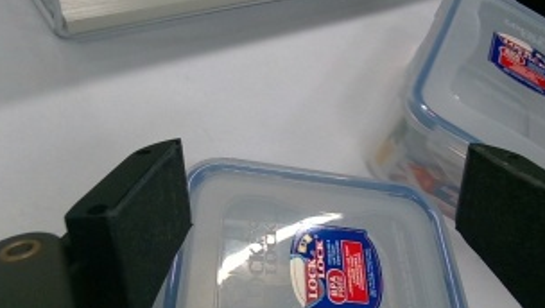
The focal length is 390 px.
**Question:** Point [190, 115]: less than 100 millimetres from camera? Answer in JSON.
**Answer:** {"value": false}

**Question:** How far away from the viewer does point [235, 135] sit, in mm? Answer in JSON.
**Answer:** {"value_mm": 244}

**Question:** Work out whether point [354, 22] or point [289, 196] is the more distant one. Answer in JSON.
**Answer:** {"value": "point [354, 22]"}

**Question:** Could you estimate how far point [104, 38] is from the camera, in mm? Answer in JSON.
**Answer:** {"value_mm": 263}

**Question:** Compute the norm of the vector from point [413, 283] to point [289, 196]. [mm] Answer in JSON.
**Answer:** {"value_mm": 63}

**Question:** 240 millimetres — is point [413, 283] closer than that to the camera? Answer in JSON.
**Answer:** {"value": true}

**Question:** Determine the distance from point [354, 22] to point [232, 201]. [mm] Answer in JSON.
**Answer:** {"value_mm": 259}

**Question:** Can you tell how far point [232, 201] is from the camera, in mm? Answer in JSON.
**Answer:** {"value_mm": 157}

